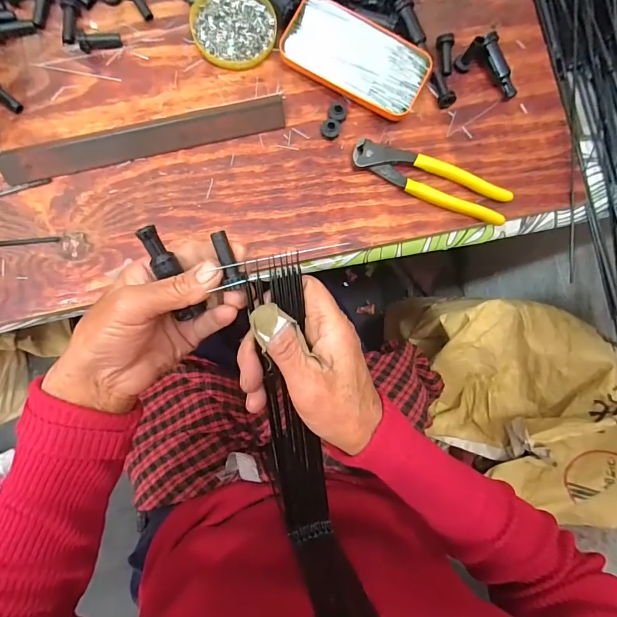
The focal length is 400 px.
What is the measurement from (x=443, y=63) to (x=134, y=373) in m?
0.42

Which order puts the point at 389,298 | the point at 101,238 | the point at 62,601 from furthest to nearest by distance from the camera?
the point at 389,298, the point at 101,238, the point at 62,601

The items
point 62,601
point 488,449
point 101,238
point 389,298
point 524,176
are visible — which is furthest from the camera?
point 389,298

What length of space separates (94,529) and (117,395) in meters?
0.12

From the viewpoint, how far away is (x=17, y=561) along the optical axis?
0.26 m

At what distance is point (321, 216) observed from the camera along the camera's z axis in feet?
1.30

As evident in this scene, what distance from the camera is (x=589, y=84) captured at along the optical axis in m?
0.43

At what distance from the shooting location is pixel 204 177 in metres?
0.39

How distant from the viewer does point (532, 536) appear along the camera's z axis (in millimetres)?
291

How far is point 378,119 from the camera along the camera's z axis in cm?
41.0

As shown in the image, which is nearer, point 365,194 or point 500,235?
point 365,194

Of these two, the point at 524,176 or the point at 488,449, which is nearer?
the point at 524,176

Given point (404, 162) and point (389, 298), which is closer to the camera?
point (404, 162)

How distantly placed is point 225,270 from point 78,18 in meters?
0.34

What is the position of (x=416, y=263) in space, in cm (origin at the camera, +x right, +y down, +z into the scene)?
(30.7, -12.8, 113.0)

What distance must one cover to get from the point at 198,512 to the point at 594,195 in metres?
0.57

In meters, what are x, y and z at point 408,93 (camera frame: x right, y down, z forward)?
(0.101, -0.217, 0.399)

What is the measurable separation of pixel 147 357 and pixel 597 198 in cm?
49.9

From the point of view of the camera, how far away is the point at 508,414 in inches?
27.21

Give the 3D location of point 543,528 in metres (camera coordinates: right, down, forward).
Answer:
(0.179, 0.168, 0.302)

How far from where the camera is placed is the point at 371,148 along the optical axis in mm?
393

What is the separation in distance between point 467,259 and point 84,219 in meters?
1.01

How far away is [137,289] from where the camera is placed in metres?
0.24
